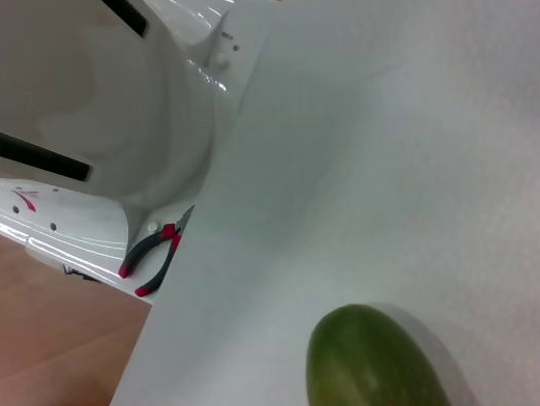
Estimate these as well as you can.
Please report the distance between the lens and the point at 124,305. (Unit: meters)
1.048 meters
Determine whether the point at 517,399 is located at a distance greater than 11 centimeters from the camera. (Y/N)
Y
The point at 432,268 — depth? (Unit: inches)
8.5 inches
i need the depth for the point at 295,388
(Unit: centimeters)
22.0 centimeters
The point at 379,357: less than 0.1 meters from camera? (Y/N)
N
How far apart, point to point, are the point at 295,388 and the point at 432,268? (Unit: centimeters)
6.4 centimeters
